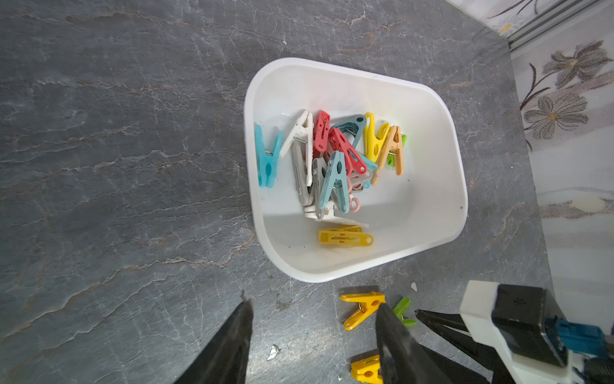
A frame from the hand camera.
Q: how wide the white storage box is? Answer in a sentence.
A: I'd say 162 millimeters.
Q: Find which of the green clothespin at pixel (404,136) and the yellow clothespin at pixel (369,300) lies farther from the camera. Answer in a sentence.
A: The green clothespin is farther.
Q: which is deeper the white storage box or the pale teal clothespin at pixel (267,159)
Answer in a sentence.
A: It would be the white storage box.
Q: So how far is the yellow clothespin at pixel (369,300) from the pale teal clothespin at pixel (267,159)? Answer in a sentence.
A: That's roughly 177 millimeters.
